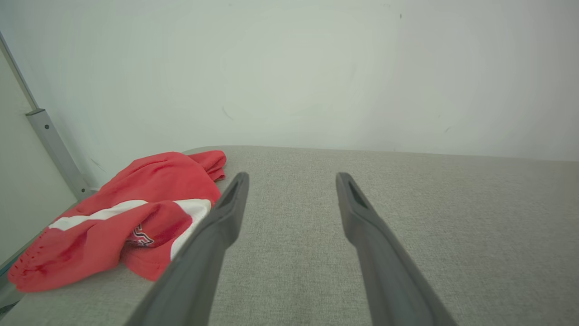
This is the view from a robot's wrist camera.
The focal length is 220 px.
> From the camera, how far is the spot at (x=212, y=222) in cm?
about 7.6 cm
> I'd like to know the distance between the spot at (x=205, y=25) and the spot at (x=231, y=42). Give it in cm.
about 6.3 cm
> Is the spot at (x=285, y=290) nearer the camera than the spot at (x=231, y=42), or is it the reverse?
the spot at (x=285, y=290)
